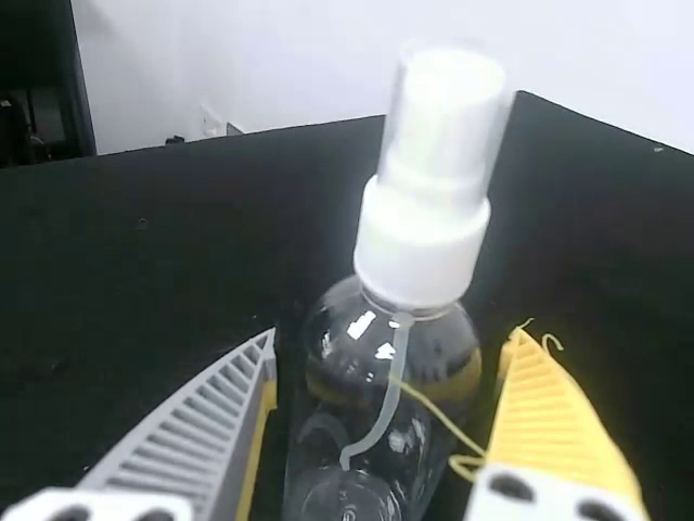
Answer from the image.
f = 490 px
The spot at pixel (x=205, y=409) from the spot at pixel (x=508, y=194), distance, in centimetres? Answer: 36
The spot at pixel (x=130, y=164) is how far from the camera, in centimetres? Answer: 38
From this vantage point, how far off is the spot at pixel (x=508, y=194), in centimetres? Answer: 41
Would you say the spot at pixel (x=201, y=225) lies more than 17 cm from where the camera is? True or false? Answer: true
